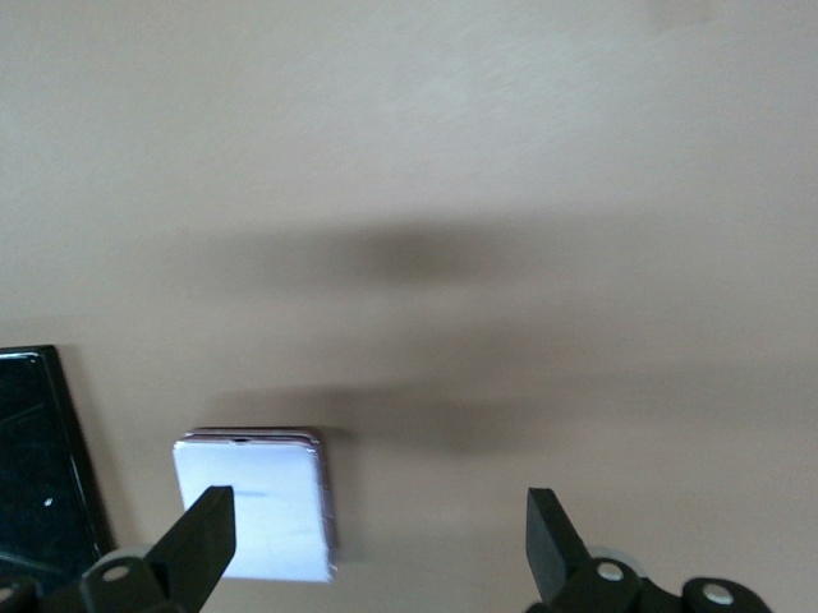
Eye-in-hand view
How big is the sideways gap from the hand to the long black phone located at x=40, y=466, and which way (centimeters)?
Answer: left: 19.0
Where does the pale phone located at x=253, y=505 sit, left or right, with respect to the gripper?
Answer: left
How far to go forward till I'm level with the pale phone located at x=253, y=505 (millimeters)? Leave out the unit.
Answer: 90
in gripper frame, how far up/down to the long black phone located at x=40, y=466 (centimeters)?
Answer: down: 3.0
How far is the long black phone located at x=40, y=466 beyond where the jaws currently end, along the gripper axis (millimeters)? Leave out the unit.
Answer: 97
